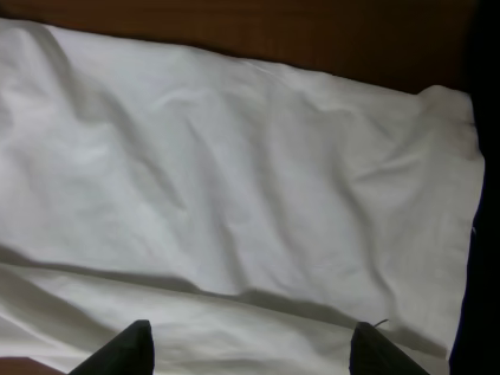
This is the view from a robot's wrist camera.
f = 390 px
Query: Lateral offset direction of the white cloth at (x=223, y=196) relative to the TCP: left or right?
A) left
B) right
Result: A) left
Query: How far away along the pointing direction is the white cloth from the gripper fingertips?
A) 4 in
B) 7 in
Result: B) 7 in
